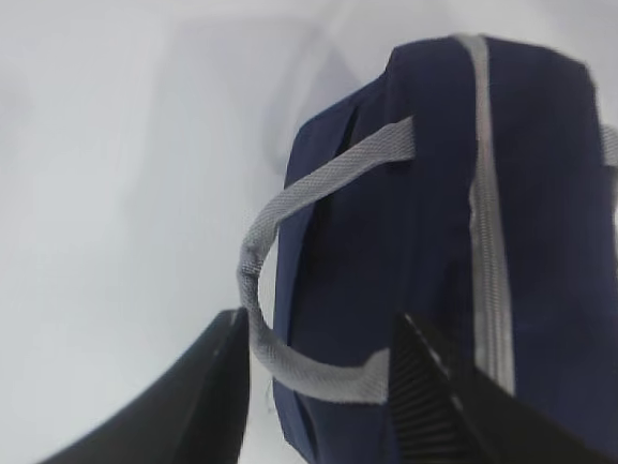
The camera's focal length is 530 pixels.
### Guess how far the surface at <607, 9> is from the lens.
approx. 45.1 centimetres

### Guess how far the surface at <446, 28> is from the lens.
approx. 44.0 centimetres

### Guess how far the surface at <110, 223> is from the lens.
approx. 41.6 centimetres

